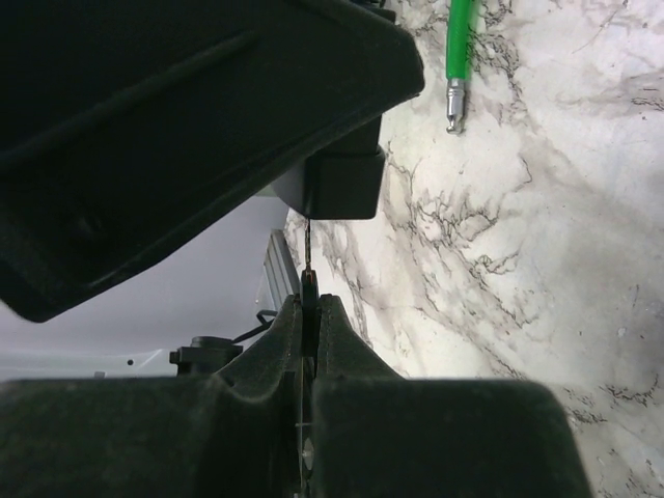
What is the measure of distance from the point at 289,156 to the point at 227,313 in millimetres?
729

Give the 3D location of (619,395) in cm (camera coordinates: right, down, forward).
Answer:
(10.3, 5.2, 14.6)

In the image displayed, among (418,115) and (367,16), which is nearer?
(367,16)

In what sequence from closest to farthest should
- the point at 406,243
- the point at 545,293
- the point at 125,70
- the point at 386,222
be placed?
the point at 125,70, the point at 545,293, the point at 406,243, the point at 386,222

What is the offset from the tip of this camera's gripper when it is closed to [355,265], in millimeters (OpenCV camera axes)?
(24, -8, 224)

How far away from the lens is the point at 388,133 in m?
0.338

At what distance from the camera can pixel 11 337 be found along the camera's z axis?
619 mm

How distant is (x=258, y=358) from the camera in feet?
0.291

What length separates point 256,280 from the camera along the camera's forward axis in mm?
751

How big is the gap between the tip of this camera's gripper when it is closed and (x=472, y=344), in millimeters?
111

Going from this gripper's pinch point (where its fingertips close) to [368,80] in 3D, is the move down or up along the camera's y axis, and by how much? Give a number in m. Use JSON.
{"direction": "up", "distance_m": 0.054}

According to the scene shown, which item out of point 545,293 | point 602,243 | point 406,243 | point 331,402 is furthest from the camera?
point 406,243

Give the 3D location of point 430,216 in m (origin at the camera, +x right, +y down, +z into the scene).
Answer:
(0.063, -0.024, 0.269)

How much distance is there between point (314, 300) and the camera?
0.435 feet

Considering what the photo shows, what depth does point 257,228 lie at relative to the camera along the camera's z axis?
2.293 feet

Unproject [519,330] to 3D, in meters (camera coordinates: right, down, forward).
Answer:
(0.087, 0.037, 0.191)

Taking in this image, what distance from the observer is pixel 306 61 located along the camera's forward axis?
0.076 metres

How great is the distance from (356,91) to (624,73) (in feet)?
0.447

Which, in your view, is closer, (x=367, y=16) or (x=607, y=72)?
(x=367, y=16)

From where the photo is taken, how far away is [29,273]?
0.197 feet

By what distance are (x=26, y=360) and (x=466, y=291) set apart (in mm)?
354

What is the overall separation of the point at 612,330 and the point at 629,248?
0.102ft

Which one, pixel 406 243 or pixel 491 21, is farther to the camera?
pixel 406 243

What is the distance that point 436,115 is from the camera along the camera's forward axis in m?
0.275

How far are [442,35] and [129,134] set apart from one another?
0.268m

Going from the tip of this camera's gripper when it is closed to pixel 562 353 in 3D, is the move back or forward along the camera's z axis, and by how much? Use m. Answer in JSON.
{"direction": "forward", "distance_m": 0.020}
